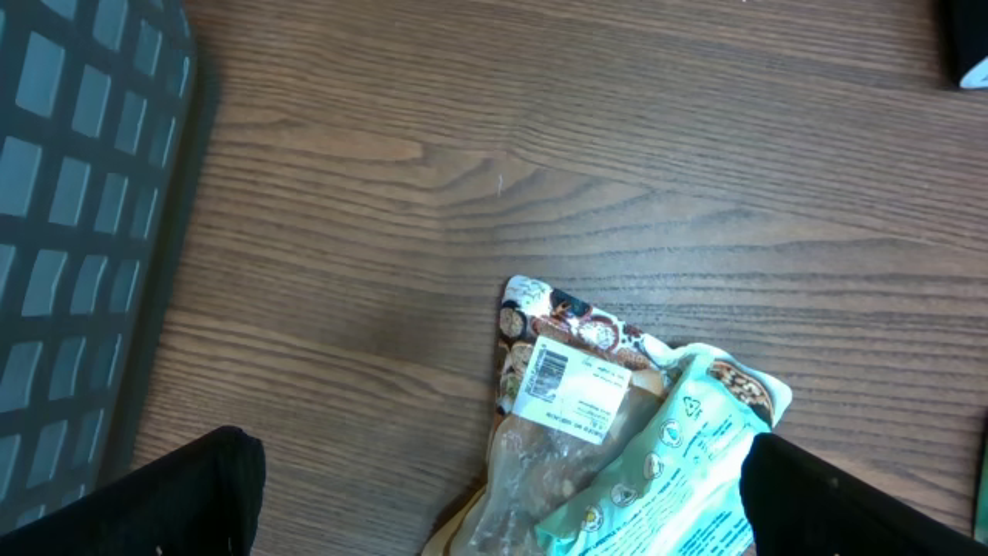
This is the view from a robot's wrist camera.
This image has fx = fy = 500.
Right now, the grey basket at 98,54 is 21.4 centimeters from the gripper tips.
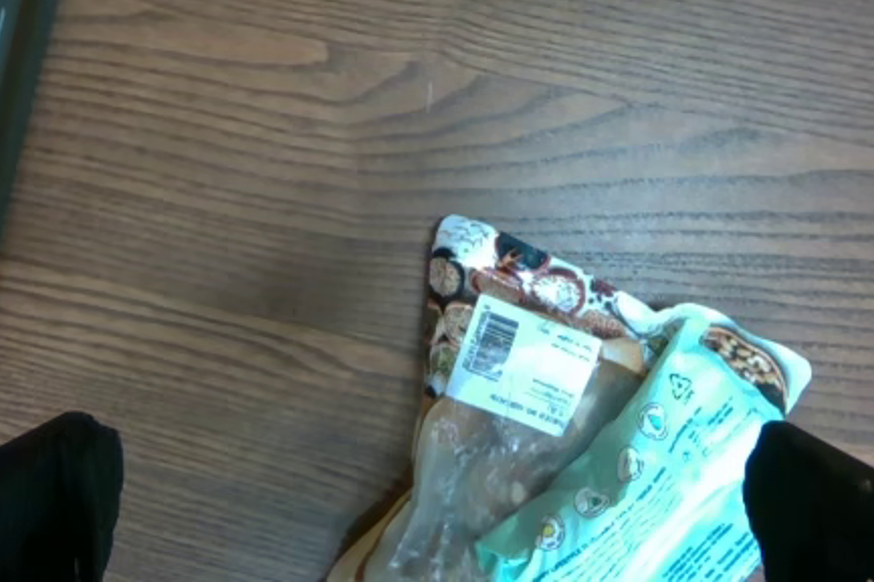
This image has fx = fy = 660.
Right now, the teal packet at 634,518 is 16.0 centimeters from the gripper tips.
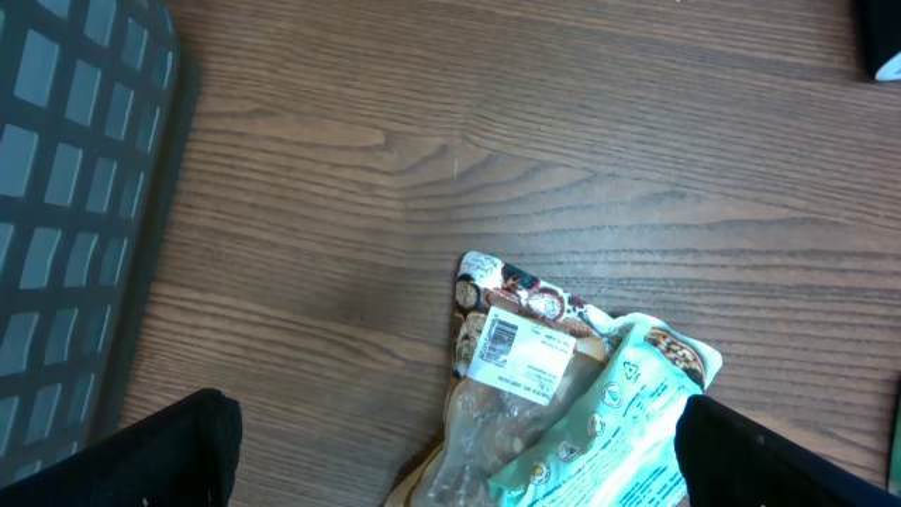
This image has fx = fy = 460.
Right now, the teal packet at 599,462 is 16.0 centimeters from the gripper tips.
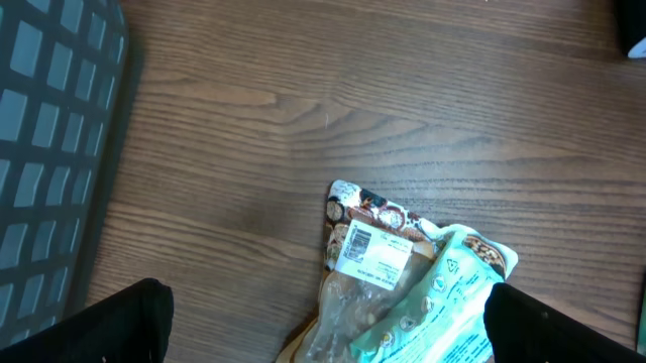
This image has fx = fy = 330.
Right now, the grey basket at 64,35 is 21.4 centimeters from the gripper tips.
